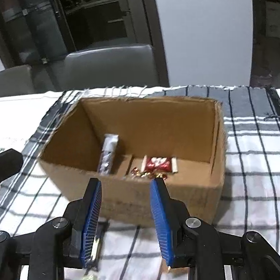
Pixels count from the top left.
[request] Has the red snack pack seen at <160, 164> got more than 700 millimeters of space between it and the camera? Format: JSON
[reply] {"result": false}
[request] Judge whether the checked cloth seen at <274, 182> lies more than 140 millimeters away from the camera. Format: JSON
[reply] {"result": true}
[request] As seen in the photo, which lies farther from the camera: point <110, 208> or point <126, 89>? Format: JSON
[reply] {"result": "point <126, 89>"}
